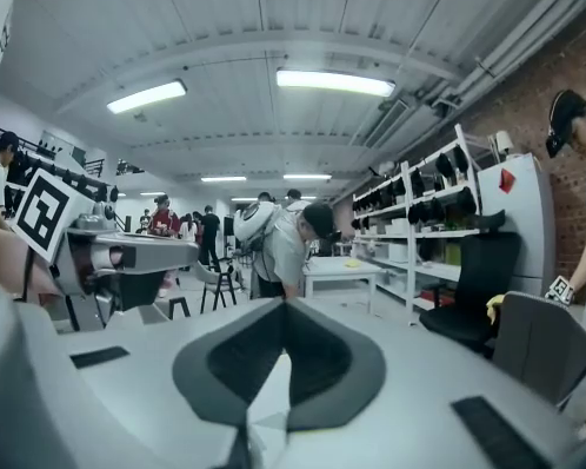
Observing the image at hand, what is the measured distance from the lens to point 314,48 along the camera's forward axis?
108.7cm

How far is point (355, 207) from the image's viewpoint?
3786mm

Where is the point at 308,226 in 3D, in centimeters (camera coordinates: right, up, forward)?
(9.6, 4.5, 106.0)

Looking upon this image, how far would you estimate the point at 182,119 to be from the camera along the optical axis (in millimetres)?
2217

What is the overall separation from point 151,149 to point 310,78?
361.4cm

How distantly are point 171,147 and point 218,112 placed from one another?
1.540m

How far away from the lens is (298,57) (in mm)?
1322

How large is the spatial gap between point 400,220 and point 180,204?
5538 mm

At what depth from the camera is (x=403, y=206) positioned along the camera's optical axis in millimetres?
2253

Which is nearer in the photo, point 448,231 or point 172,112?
point 448,231

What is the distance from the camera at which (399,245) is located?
2380 mm

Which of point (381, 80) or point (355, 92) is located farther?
point (355, 92)

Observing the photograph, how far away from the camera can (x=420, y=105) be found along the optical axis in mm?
1635

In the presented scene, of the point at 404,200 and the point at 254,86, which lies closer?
the point at 254,86

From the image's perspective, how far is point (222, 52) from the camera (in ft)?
3.434

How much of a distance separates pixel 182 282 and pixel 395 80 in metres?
4.788

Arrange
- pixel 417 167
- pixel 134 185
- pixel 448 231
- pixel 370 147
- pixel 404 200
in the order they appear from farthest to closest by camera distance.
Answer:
pixel 134 185 → pixel 370 147 → pixel 404 200 → pixel 417 167 → pixel 448 231

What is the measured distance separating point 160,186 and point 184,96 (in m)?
3.799

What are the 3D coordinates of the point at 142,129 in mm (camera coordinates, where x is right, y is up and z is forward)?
(-2717, 1806, 2237)

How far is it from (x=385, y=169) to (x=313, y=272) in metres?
2.382

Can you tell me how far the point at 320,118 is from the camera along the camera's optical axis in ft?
8.023

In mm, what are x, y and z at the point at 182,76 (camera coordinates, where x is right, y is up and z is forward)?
(-1315, 1829, 1382)

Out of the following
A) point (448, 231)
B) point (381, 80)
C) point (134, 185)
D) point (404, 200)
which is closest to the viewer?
point (381, 80)
